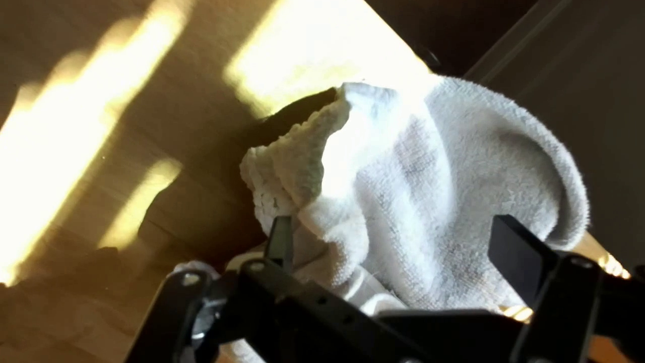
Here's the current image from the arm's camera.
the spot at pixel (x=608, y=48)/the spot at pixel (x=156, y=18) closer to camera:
the spot at pixel (x=156, y=18)
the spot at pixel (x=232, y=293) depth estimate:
11.1 centimeters
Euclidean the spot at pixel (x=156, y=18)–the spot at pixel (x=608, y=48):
71.3 centimeters
